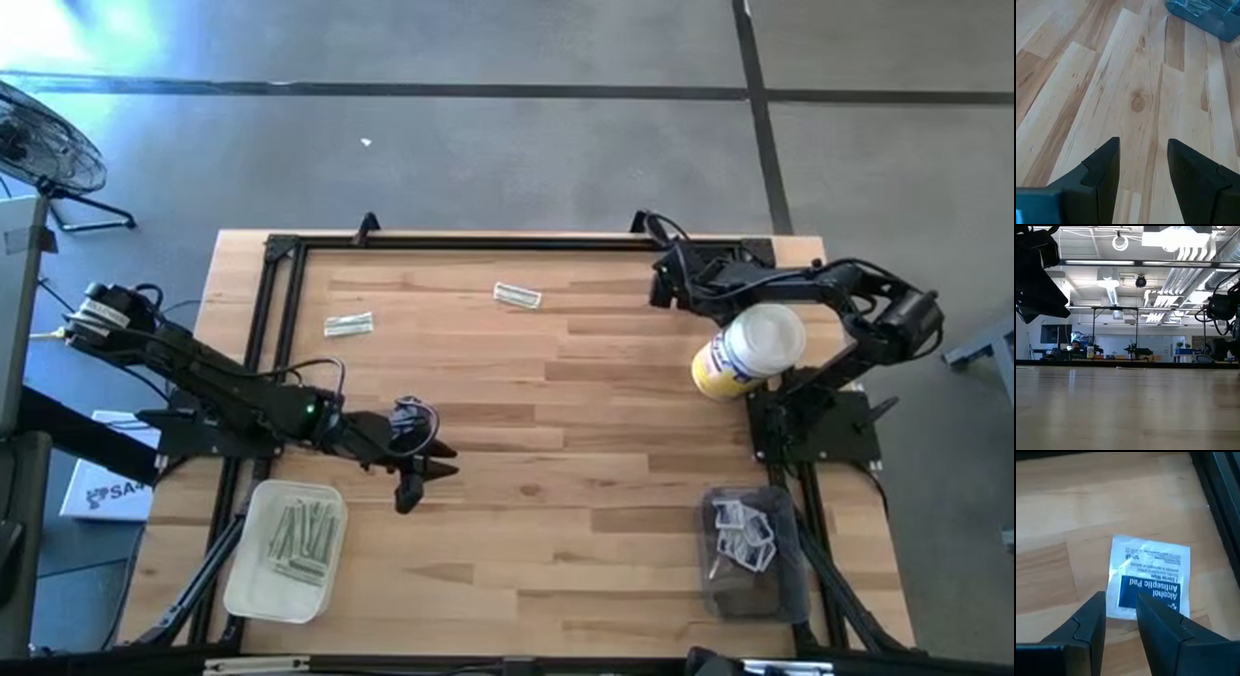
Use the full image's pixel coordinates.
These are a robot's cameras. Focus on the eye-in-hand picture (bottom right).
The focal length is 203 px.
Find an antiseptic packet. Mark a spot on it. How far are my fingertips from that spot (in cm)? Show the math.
Where the fingertips would meet: at (1124, 599), depth ≈ 10.9 cm
Antiseptic packet: at (1149, 576), depth ≈ 12.6 cm
Ahead = object depth - fingertip depth = 12.6 - 10.9 = 1.7 cm
Right of the fingertips ≈ 1.7 cm
Down from the fingertips ≈ -1.1 cm
Total distance = √(ahead² + right² + down²) = √(1.7² + 1.7² + (-1.1)²) = 2.6 cm
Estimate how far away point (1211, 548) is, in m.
0.139
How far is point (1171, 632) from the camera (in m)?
0.063
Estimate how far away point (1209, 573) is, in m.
0.135
